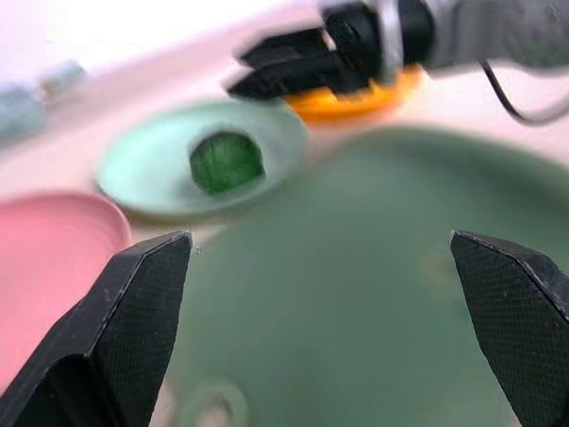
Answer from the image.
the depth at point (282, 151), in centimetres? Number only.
35.5
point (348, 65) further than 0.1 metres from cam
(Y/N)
Y.
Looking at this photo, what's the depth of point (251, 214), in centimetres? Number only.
29.5
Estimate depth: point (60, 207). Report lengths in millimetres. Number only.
314
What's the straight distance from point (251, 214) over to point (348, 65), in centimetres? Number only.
13.1
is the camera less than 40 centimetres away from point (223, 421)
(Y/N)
Y.
